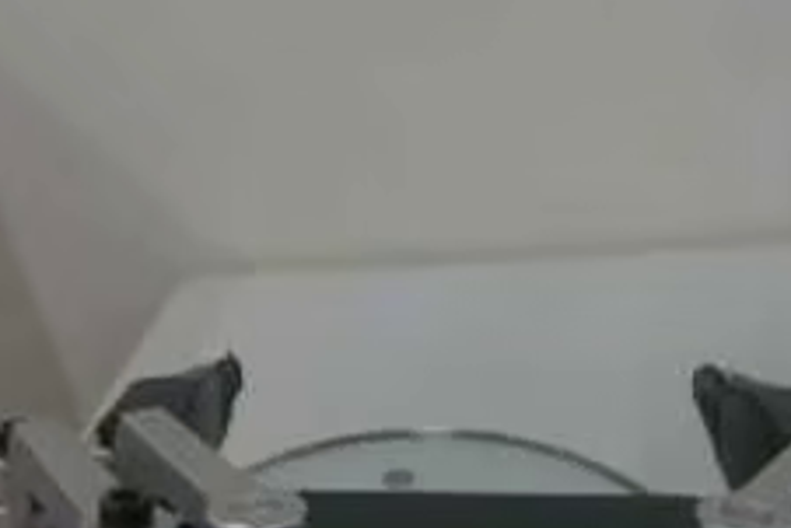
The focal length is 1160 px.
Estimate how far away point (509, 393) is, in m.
0.610
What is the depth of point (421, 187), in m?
0.757
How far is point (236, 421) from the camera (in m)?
0.617
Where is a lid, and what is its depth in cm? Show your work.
Pixel: (404, 456)
Opposite edges: (267, 458), (596, 464)
Apparent size = sqrt((596 - 267)^2 + (464 - 458)^2) = 329 px
Physical size: about 16.3 cm
Depth = focal length * physical size / apparent size = 1160 * 16.3 / 329 = 57.5 cm
